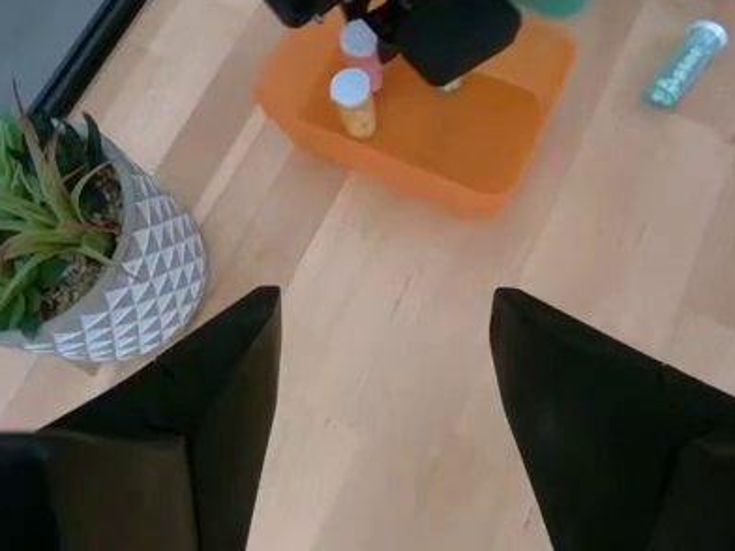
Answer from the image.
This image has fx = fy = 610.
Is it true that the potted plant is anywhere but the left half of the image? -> no
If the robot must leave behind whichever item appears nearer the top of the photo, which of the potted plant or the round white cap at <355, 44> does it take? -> the potted plant
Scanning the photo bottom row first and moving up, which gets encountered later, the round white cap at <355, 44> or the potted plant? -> the round white cap
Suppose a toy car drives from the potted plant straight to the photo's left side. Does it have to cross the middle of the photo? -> no
